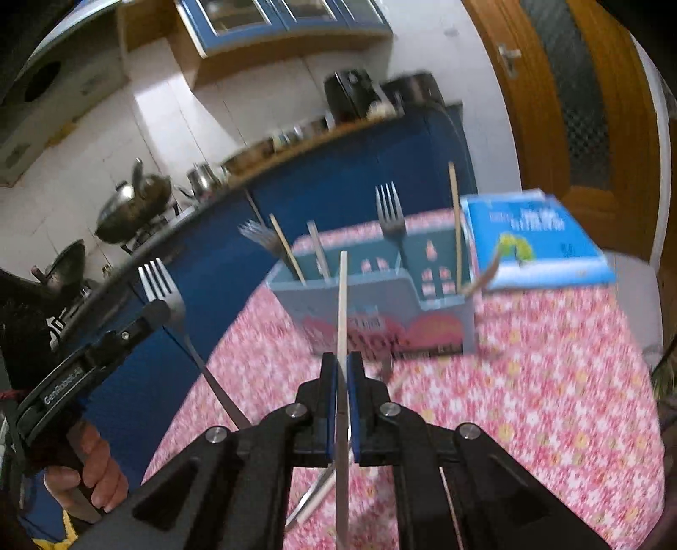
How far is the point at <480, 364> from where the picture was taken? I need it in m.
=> 0.210 m
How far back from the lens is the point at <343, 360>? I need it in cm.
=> 12.6 cm
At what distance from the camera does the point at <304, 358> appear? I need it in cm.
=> 31.4 cm
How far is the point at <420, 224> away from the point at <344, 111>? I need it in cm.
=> 88.7 cm
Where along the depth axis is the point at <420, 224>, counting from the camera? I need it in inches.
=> 18.4 in
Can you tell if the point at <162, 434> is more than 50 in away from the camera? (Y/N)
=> N
